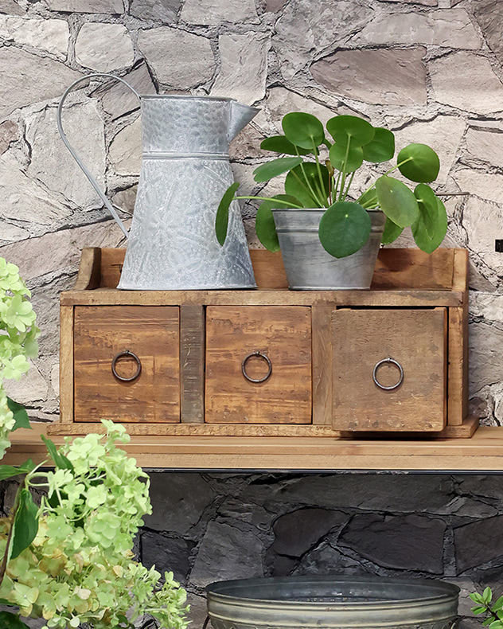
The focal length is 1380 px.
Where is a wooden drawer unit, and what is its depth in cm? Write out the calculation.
Position in the image: (281, 337)
Edge pixels: (61, 359), (465, 349)
Span in the image = √((465 - 61)² + (359 - 349)²) = 404 px
Real span ≈ 55.9 cm
Distance from the camera = focal length · real span / span in the image = 1380 · 55.9 / 404 = 190.9 cm
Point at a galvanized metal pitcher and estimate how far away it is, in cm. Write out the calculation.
Position in the image: (181, 195)
Edge pixels: (173, 96), (188, 287)
Span in the image = √((188 - 173)² + (287 - 96)²) = 192 px
Real span ≈ 27.3 cm
Distance from the camera = focal length · real span / span in the image = 1380 · 27.3 / 192 = 196.2 cm
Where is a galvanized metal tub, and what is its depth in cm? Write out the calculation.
Position in the image: (318, 259)
Edge pixels: (278, 238), (373, 268)
Span in the image = √((373 - 278)² + (268 - 238)²) = 100 px
Real span ≈ 13.9 cm
Distance from the camera = focal length · real span / span in the image = 1380 · 13.9 / 100 = 191.8 cm
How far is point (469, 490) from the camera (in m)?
2.13
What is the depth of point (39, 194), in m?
2.18
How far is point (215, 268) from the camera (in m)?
1.95
